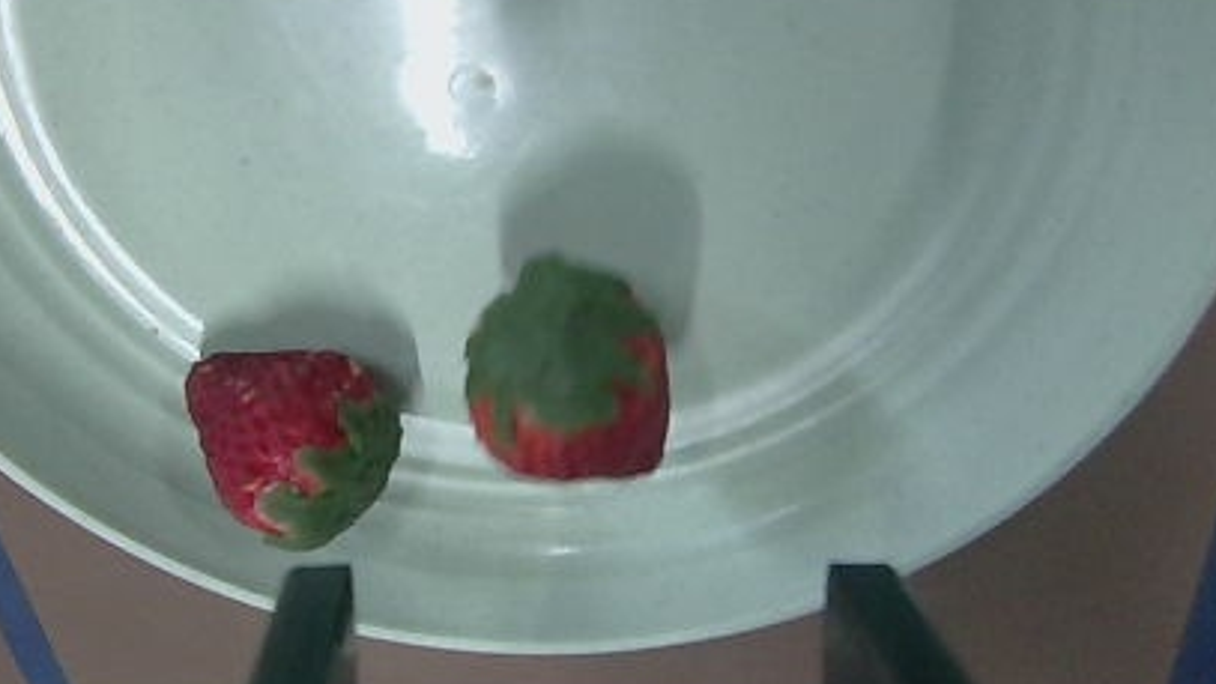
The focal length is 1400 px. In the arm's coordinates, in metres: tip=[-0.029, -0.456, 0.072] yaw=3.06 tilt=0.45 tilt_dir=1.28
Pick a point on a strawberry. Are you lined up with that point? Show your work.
Strawberry: at (566, 350)
Spot straight below the gripper: (615, 316)
Gap right in the image ≈ -0.007 m
Gap up in the image ≈ -0.003 m
Image right, in the arm's axes = (cos(yaw), sin(yaw)) = (cos(3.06), sin(3.06)) = (-0.997, 0.082)
Image up, in the arm's axes = (-sin(yaw), cos(yaw)) = (-0.082, -0.997)
Move = gap right · image right + gap up · image up = -0.007 · (-0.997, 0.082) + (-0.003) · (-0.082, -0.997) = (0.007, 0.002) m
New position = tip + move = (-0.029, -0.456) + (0.007, 0.002) = (-0.022, -0.454) m
Length of the move = √(0.007² + 0.002²) = 0.007 m
Lined up (within 0.02 m)? 0.007 < 0.02, so yes
